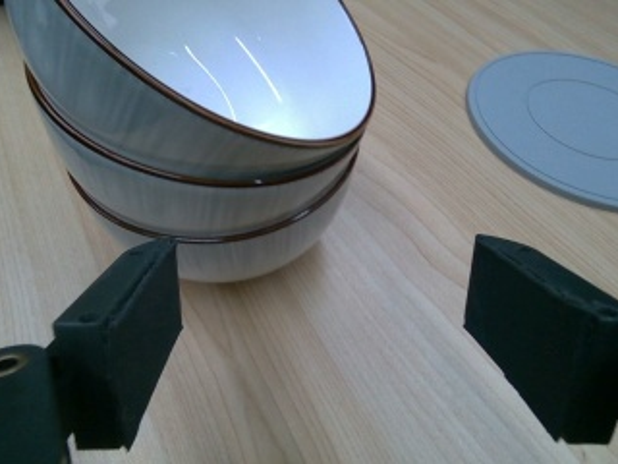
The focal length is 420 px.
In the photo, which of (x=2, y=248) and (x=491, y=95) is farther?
(x=491, y=95)

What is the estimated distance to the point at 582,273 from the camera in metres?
0.219

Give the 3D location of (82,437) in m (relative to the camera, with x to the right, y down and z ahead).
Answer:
(-0.037, 0.033, 0.066)

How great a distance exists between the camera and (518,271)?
82mm

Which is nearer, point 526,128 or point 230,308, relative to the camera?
point 230,308

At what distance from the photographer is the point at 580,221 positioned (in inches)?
9.43

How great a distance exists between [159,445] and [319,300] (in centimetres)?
8.9

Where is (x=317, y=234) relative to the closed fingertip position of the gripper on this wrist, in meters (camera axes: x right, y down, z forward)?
(0.000, -0.005, 0.058)

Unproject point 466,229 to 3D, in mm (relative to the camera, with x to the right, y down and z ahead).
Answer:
(84, -1, 230)

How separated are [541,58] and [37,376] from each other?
1.252 ft

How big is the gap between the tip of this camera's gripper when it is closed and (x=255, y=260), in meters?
0.048

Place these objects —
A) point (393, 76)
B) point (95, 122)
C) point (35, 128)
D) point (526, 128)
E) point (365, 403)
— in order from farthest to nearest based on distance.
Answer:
1. point (393, 76)
2. point (526, 128)
3. point (35, 128)
4. point (365, 403)
5. point (95, 122)

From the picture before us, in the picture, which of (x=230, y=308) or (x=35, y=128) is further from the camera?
(x=35, y=128)

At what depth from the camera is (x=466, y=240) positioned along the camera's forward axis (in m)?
0.225

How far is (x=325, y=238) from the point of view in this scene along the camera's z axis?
21.8 cm

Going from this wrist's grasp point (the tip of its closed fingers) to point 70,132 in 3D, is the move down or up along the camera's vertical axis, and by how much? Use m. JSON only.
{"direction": "up", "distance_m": 0.034}

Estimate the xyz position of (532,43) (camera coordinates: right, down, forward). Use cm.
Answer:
(18.3, -15.5, 35.3)

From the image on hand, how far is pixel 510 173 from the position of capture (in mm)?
258

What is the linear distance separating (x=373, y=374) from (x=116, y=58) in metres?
0.150

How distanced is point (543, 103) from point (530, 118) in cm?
2.2

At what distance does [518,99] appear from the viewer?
0.972 ft

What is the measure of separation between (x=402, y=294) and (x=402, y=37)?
0.236m

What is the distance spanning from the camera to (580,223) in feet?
0.784

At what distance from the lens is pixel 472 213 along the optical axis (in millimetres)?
237

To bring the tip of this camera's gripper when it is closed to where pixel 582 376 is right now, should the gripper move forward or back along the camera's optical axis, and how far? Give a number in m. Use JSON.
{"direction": "back", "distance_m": 0.044}

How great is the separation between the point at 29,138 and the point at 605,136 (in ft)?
1.185

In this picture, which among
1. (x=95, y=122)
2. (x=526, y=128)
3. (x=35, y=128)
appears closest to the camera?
(x=95, y=122)
